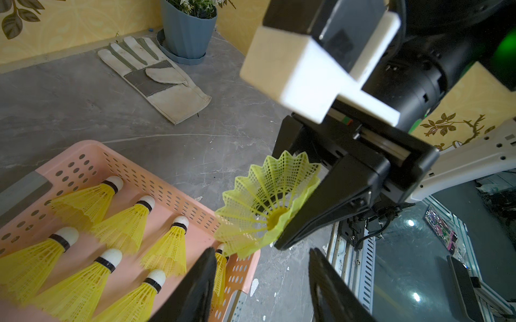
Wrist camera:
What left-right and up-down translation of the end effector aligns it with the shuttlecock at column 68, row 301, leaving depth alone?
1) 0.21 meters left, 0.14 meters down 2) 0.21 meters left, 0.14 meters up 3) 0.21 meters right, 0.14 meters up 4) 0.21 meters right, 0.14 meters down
1
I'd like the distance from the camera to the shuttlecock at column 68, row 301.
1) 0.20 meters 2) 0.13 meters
1
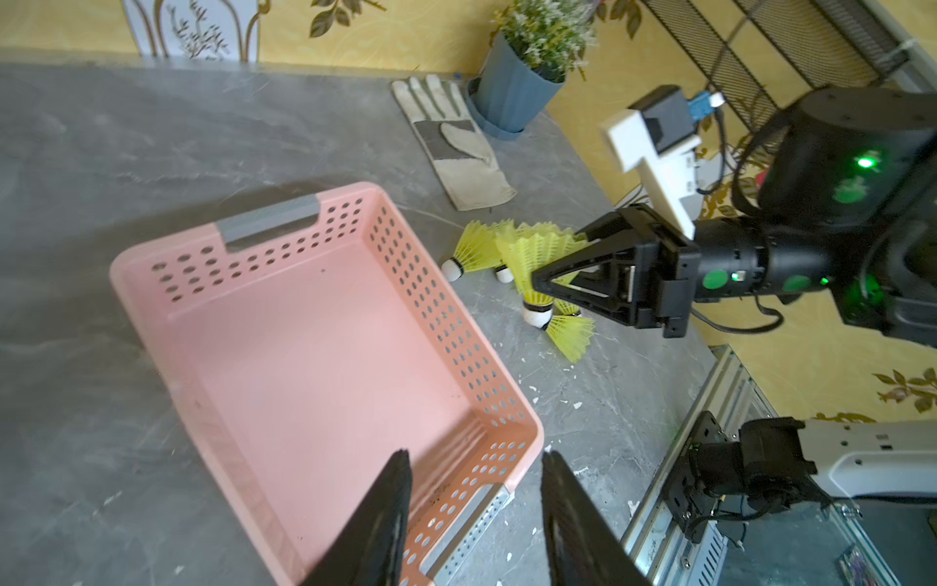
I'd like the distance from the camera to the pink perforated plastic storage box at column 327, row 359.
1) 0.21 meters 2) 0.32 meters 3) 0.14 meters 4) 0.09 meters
2
